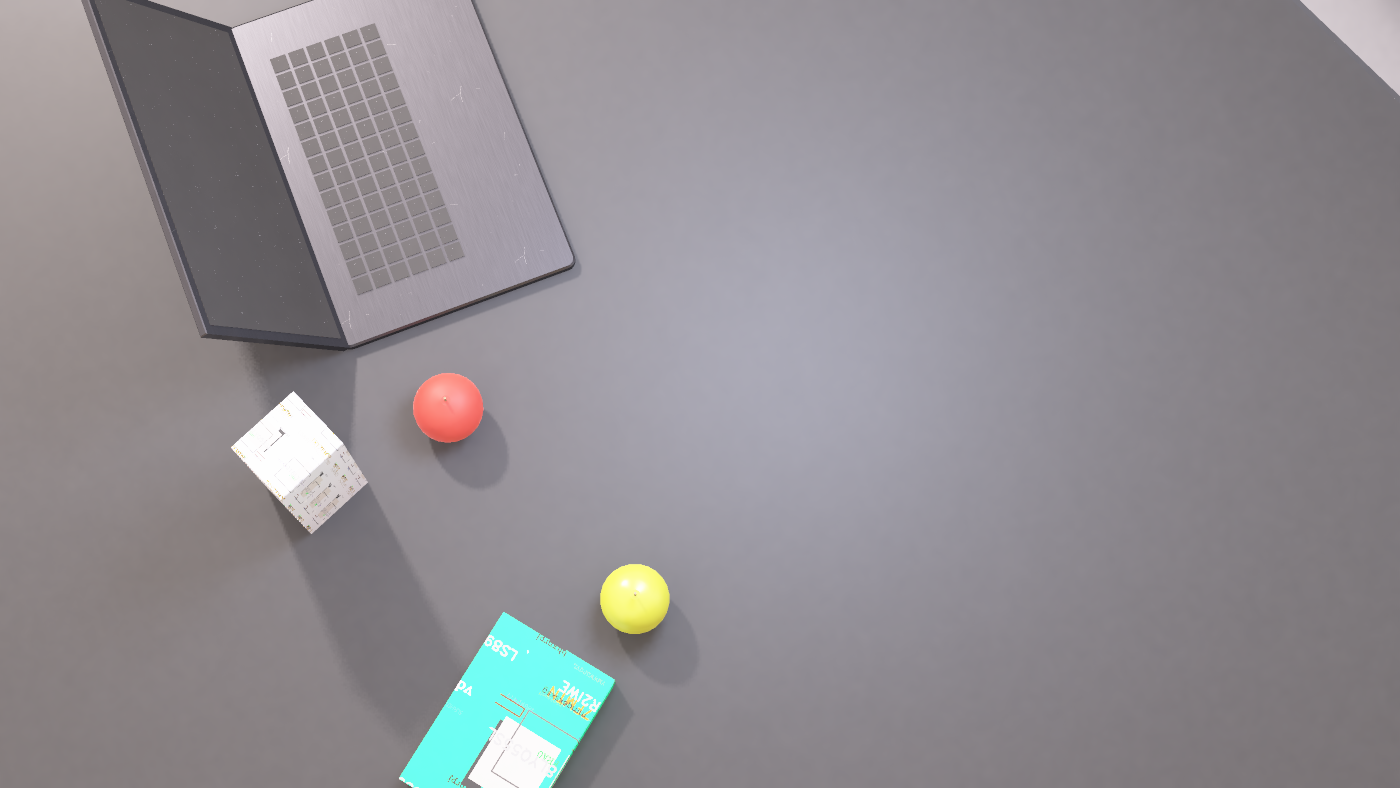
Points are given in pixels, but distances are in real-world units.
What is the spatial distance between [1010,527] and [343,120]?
0.772 meters

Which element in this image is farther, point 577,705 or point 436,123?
point 436,123

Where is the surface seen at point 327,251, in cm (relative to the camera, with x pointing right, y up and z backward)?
(-36.6, 14.0, -199.4)

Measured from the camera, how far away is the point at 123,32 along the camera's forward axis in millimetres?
1866

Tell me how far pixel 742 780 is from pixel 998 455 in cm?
40.2

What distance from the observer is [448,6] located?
205.8 centimetres

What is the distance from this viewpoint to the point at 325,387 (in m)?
1.974

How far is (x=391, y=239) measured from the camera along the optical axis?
199.8cm

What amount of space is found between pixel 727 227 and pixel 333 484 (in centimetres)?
47.1

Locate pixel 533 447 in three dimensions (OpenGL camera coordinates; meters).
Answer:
(-0.161, -0.052, -1.969)

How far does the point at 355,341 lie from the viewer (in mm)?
1974

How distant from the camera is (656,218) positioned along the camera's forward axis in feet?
6.651

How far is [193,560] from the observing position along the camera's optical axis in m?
1.931

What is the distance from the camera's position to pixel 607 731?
1908 mm

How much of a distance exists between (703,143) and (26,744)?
869 mm

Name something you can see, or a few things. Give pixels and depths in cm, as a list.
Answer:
- laptop [330, 165]: 201.3 cm

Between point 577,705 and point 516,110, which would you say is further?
point 516,110

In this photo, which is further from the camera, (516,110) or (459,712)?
(516,110)
